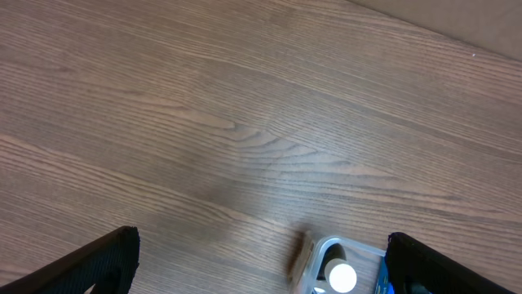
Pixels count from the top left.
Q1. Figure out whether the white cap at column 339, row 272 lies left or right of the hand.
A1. Right.

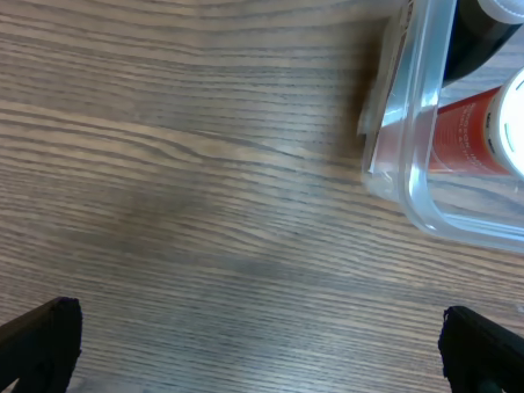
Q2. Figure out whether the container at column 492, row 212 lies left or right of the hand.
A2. Right.

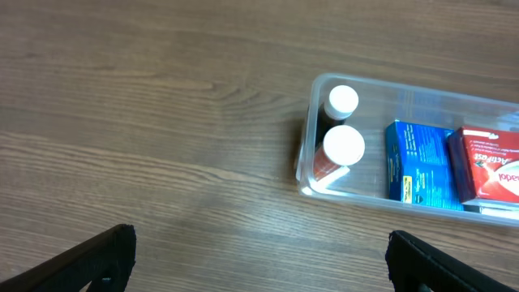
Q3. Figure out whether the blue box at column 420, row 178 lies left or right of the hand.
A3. Right.

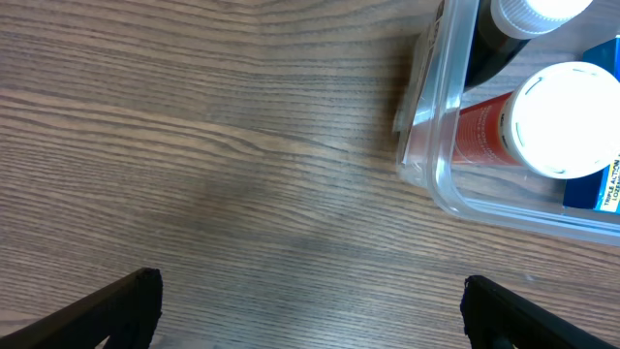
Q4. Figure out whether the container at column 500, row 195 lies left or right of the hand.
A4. Right.

